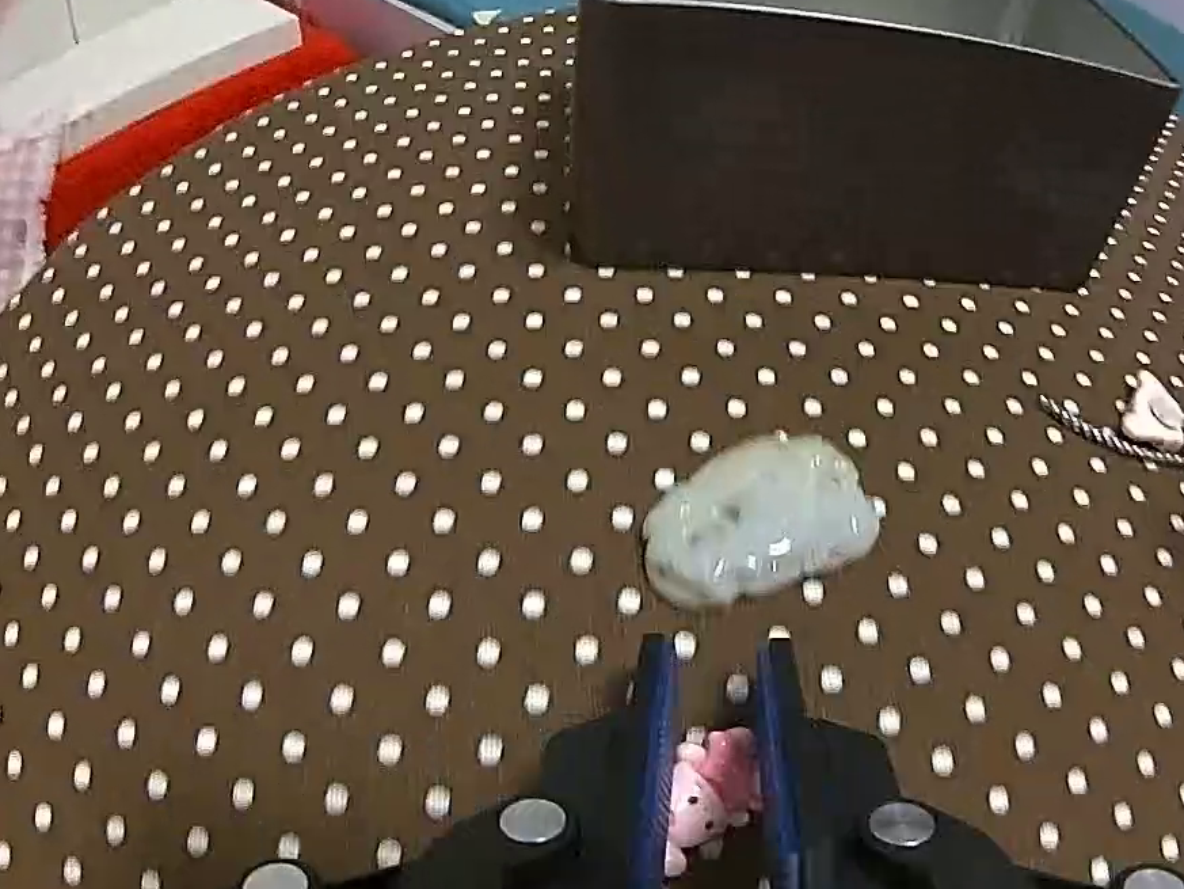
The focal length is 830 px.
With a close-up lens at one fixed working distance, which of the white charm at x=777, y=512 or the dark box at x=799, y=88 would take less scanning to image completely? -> The white charm.
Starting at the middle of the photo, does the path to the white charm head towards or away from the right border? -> Towards.
